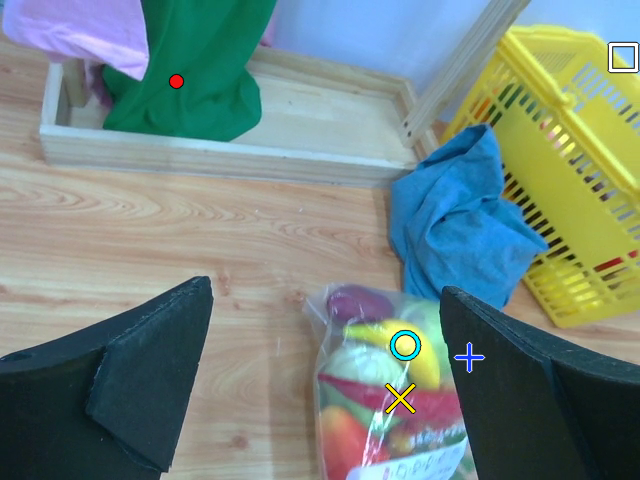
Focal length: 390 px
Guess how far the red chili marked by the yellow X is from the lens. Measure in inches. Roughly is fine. 14 inches.
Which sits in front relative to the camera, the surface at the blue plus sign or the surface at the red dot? The surface at the blue plus sign.
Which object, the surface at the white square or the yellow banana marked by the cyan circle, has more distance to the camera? The surface at the white square.
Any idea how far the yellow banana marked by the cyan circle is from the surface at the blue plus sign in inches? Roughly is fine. 11 inches.
